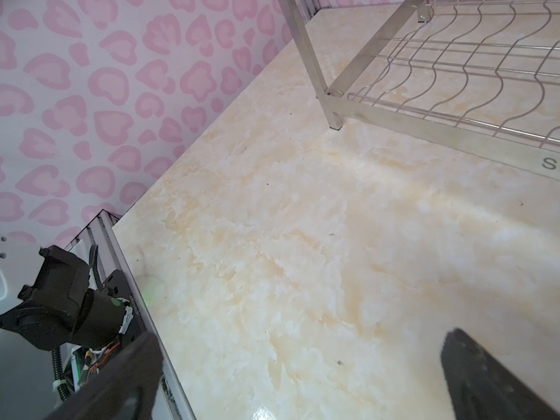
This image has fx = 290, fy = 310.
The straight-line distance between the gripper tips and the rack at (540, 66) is forty-three centimetres.
